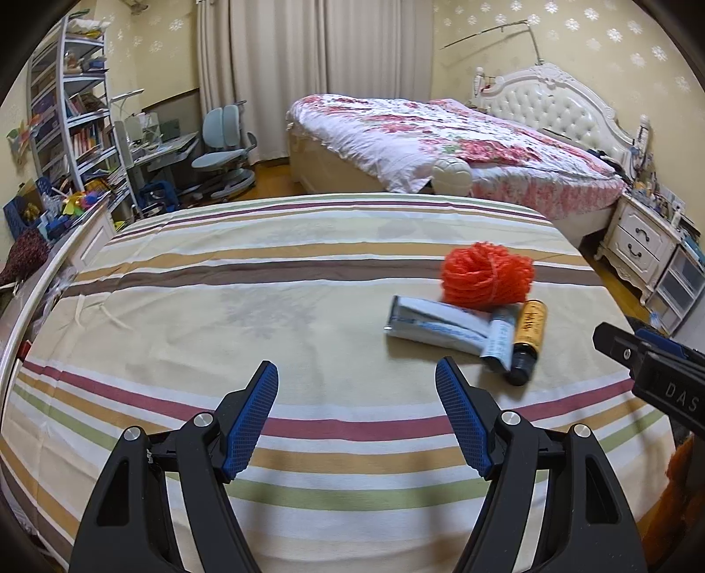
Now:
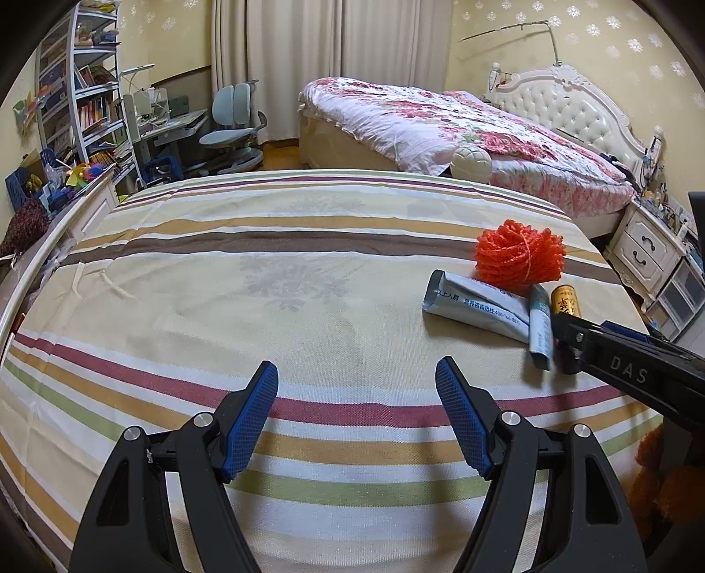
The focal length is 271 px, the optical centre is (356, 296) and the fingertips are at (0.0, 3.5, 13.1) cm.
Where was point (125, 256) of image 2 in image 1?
[121, 289]
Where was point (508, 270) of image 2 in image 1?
[471, 294]
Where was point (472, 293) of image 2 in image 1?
[429, 316]
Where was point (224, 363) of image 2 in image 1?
[208, 386]
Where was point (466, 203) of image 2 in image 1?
[438, 220]
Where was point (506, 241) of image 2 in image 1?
[472, 264]
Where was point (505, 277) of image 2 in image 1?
[468, 299]
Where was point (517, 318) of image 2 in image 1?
[480, 336]
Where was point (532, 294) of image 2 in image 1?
[499, 310]
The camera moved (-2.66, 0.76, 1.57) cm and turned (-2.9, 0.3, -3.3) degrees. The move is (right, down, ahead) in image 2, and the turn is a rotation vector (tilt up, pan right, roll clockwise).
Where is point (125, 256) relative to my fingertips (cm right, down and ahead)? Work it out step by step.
In image 1: (121, 289)
Lens distortion: too large to triangulate
Depth: about 20.7 cm
Right of the camera: about -24.5 cm
Down from the camera: about -4.3 cm
From the fingertips = (right, down, depth) - fingertips = (-24.5, -4.3, 20.7) - (0.0, 3.5, 13.1) = (-24.5, -7.8, 7.6) cm
Between the fingers? no
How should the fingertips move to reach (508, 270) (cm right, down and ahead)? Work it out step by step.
In image 1: (471, 294)
Lens distortion: too large to triangulate
Depth: about 16.3 cm
Right of the camera: about 10.4 cm
Down from the camera: about -1.7 cm
From the fingertips = (right, down, depth) - fingertips = (10.4, -1.7, 16.3) - (0.0, 3.5, 13.1) = (10.4, -5.2, 3.2) cm
Between the fingers? no
